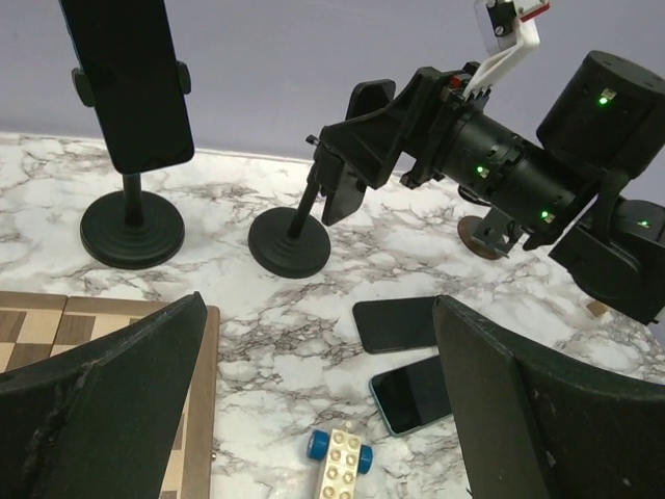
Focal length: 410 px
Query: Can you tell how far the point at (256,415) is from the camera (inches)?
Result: 16.2in.
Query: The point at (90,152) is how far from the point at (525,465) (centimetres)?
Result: 61.2cm.
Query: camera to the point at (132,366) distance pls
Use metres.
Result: 0.097m.
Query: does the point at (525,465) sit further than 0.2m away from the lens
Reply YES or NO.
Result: NO.
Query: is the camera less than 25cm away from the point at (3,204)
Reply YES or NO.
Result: NO.
